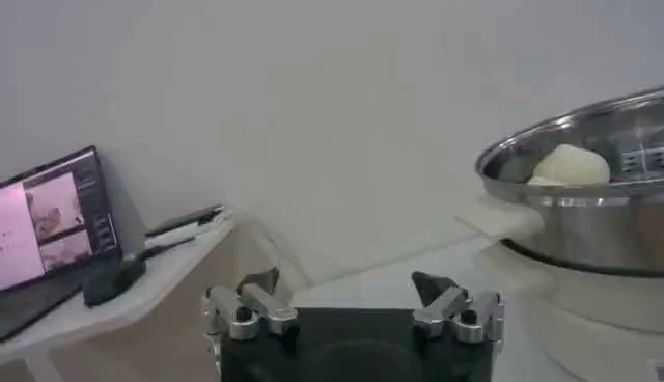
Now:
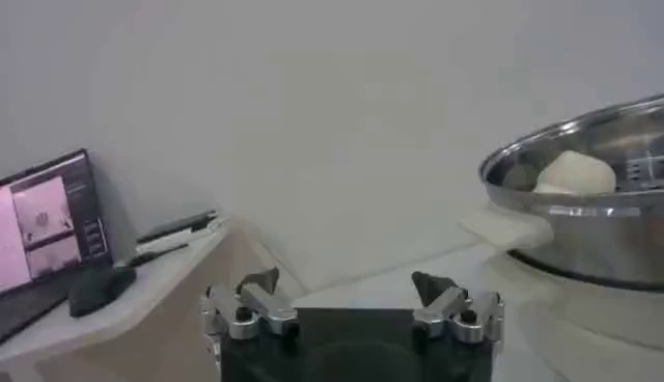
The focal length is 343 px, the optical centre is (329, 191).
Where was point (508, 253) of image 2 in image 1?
[503, 244]
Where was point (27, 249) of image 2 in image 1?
[40, 243]
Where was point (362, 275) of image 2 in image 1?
[365, 267]
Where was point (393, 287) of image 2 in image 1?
[395, 281]
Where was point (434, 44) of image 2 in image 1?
[434, 39]
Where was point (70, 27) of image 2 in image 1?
[77, 26]
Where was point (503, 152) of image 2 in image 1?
[500, 146]
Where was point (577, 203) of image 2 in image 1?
[568, 194]
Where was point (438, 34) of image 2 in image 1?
[438, 30]
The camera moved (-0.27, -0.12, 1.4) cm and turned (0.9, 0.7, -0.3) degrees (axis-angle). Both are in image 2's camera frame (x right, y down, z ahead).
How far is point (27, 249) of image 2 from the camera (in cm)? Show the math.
Same point in image 1: (40, 243)
Lens distortion: small
Without the rotation = (40, 243) rotated by (-0.9, -0.7, 0.3) degrees = (32, 248)
Parallax in x = 32 − 27 = 5 px, too small to triangulate
Depth by eye ≈ 73.7 cm
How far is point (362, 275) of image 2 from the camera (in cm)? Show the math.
Same point in image 1: (365, 267)
Lens distortion: small
Without the rotation = (365, 267) rotated by (-0.9, -0.7, 0.3) degrees = (360, 273)
Parallax in x = 360 − 362 = -2 px, too small to triangulate
Depth by eye ≈ 73.2 cm
